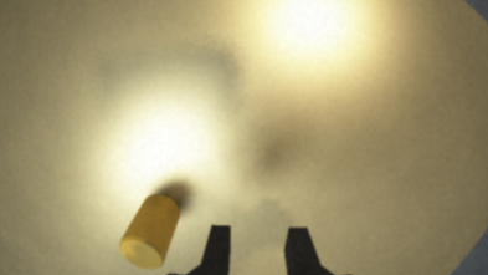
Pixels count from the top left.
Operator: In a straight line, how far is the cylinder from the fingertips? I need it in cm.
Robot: Approximately 6.0 centimeters.
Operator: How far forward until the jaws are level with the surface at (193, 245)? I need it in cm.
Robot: Approximately 3.9 centimeters.
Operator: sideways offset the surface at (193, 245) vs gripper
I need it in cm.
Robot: Left 4.7 centimeters.
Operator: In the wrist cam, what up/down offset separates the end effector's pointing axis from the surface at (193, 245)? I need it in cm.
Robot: Down 5.1 centimeters.
